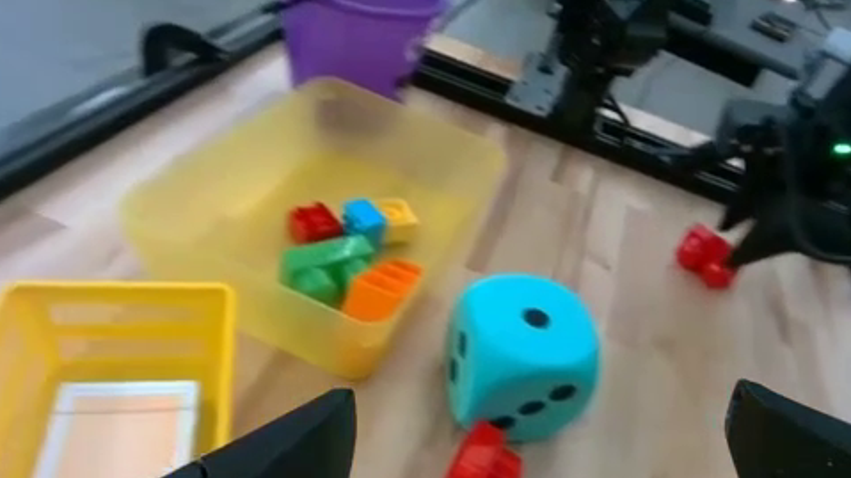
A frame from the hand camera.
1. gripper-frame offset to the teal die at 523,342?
Right: 8 mm; down: 76 mm; forward: 210 mm
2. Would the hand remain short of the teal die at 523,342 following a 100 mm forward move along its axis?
Yes
